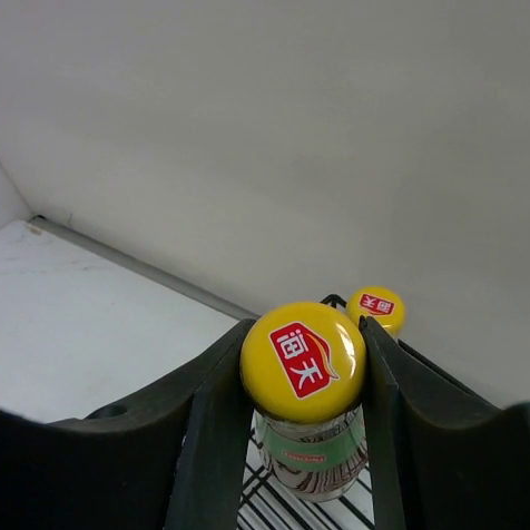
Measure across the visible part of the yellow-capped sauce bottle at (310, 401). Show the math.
Real span ≈ 2.6 cm
Opposite edges: (254, 402), (359, 401)
Apparent span = √((359 − 254)² + (402 − 401)²) = 105 px
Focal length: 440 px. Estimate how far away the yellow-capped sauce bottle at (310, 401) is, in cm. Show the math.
Depth = focal length × real span ÷ apparent span = 440 × 2.6 ÷ 105 = 10.9 cm
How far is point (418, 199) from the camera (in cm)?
39.6
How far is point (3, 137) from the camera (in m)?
0.656
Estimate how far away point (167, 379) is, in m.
0.093
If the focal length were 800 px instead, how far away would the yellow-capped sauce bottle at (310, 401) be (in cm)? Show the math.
Depth = focal length × real span ÷ apparent span = 800 × 2.6 ÷ 105 = 19.8 cm
